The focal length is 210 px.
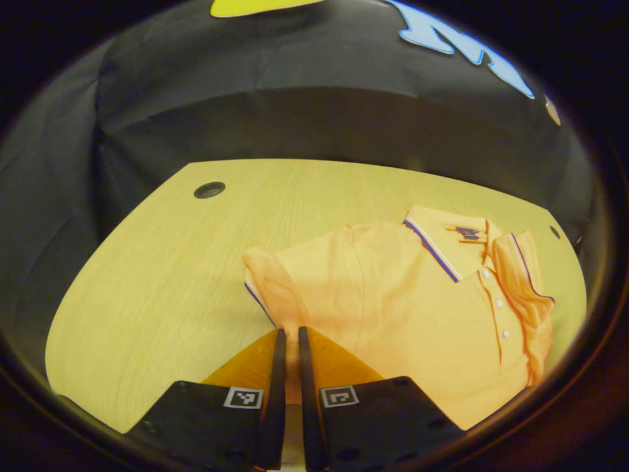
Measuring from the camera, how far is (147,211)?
0.888 ft

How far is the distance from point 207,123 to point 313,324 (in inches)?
19.15

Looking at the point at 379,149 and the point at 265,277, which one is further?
the point at 379,149

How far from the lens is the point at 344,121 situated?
0.351 metres

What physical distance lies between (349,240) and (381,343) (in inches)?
4.78

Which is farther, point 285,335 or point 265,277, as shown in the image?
point 265,277

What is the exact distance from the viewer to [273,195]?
30.6cm

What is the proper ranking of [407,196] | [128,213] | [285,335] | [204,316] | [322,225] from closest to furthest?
[285,335] → [204,316] → [322,225] → [407,196] → [128,213]

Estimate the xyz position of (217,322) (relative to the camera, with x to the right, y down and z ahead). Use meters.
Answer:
(-0.080, 0.084, 0.149)

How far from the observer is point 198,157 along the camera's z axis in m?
0.422

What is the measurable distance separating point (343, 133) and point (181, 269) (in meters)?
0.385

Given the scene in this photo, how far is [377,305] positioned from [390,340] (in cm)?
3.6

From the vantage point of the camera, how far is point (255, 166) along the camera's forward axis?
385 mm

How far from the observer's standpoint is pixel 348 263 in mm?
194

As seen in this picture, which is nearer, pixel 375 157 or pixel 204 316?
pixel 204 316

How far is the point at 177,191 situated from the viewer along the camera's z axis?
0.317m

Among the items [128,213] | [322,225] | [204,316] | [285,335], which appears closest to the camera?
[285,335]

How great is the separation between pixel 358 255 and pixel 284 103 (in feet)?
1.170

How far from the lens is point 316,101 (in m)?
0.327

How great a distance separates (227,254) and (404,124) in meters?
0.412

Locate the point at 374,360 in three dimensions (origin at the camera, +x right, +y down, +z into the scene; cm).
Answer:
(4.9, 10.6, 13.0)

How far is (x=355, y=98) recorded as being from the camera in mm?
314

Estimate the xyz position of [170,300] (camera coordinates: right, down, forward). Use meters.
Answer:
(-0.138, 0.072, 0.159)
